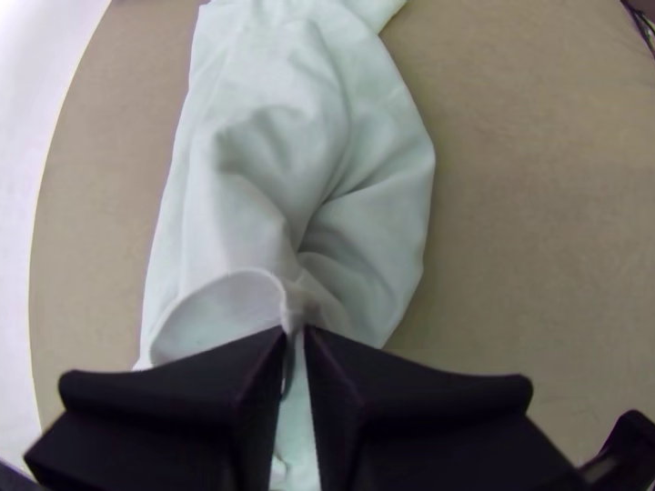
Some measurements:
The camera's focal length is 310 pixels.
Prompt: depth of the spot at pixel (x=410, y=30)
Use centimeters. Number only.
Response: 20.0

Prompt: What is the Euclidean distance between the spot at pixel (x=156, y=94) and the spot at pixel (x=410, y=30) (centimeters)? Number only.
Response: 23.0

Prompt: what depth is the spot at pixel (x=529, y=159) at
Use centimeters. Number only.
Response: 17.5

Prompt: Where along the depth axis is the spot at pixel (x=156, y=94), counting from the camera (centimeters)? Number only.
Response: 23.7

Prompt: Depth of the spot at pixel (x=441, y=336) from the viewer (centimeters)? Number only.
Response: 17.4

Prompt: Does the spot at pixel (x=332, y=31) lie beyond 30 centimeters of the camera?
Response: No

